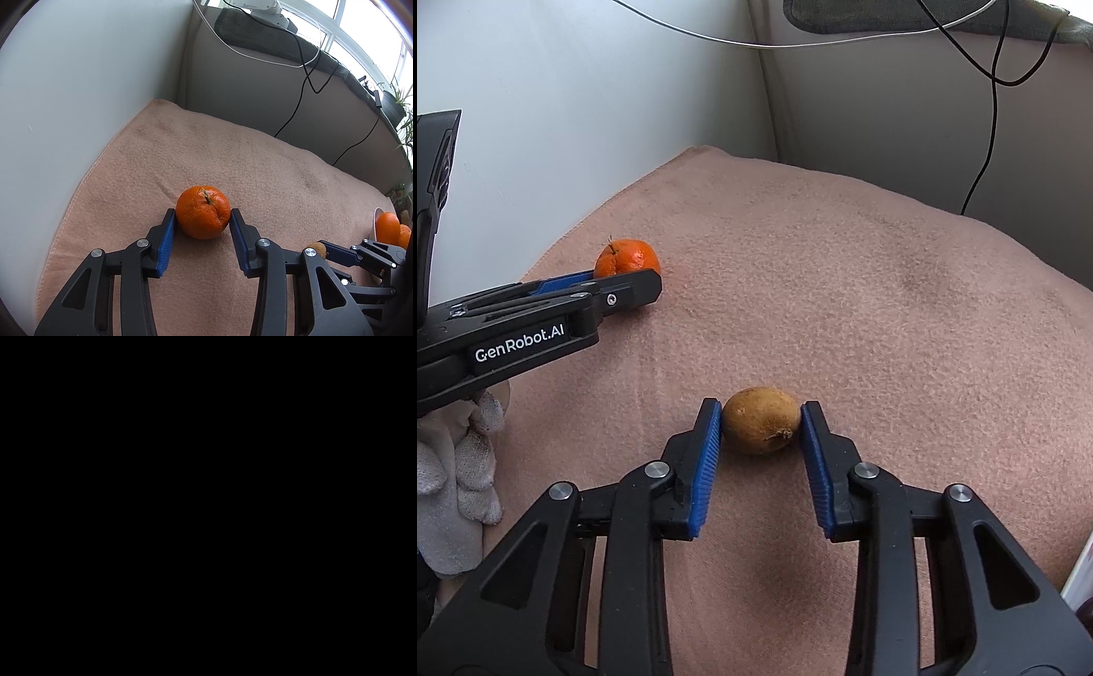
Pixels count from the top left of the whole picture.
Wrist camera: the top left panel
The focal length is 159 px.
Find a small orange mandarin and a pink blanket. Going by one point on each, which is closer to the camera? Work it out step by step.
Small orange mandarin: at (203, 212), depth ≈ 10.0 cm
Pink blanket: at (232, 155), depth ≈ 18.2 cm
Depths: 10.0 < 18.2
Closer: small orange mandarin
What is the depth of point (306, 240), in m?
0.130
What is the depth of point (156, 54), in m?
0.167
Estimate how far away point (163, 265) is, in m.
0.070
